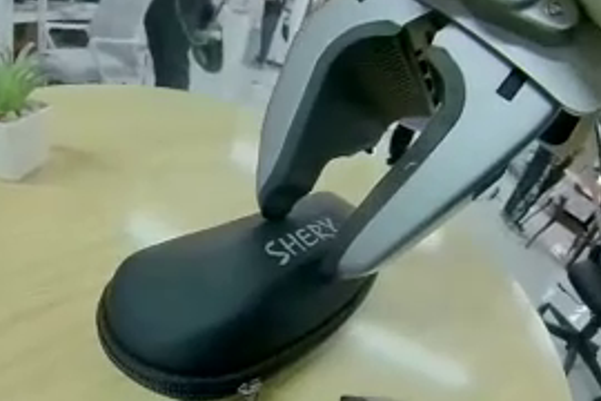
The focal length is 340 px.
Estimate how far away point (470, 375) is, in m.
0.187
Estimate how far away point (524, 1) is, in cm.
7.1
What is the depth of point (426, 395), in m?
0.167
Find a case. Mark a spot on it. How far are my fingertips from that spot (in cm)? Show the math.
Where the fingertips would meet: at (296, 389), depth ≈ 11.0 cm
Case: at (210, 313), depth ≈ 10.9 cm
Forward = object depth − fingertip depth = 10.9 − 11.0 = -0.1 cm
Right of the fingertips ≈ -2.9 cm
Down from the fingertips ≈ -2.8 cm
Straight-line distance = √(forward² + right² + down²) = √((-0.1)² + (-2.9)² + (-2.8)²) = 4.0 cm
